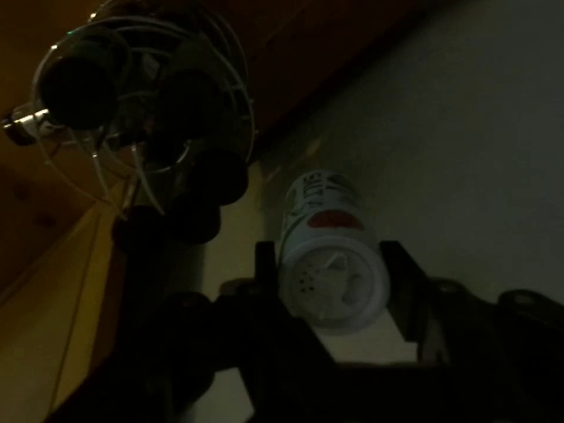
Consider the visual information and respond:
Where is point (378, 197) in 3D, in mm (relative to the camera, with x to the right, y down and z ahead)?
(85, -13, 390)

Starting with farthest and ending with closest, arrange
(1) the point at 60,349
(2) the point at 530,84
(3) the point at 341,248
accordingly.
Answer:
(1) the point at 60,349
(2) the point at 530,84
(3) the point at 341,248

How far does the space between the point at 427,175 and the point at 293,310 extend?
245mm

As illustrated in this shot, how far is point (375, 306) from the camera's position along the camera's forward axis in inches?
6.21

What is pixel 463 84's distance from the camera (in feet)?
1.33

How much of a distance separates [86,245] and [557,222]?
476 mm

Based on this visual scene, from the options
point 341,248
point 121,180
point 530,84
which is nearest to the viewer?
point 341,248

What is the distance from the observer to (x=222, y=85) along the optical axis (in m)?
0.30

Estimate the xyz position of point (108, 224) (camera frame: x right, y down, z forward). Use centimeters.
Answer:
(-20.6, 1.6, 50.0)

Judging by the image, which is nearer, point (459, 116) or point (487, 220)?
point (487, 220)

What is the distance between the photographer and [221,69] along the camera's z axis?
33.3 cm

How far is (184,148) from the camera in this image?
35.1 cm

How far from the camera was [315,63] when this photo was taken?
51.2 cm

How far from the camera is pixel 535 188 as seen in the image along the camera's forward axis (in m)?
0.30

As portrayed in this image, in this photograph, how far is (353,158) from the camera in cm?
44.2

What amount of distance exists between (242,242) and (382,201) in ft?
0.56

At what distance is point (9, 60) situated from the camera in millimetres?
464

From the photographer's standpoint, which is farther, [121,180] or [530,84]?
[121,180]

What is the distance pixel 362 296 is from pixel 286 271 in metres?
0.03

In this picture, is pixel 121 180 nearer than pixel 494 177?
No

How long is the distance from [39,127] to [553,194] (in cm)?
48.7

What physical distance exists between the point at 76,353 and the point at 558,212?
389 millimetres

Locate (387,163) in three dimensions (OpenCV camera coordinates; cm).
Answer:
(9.7, -4.4, 40.7)
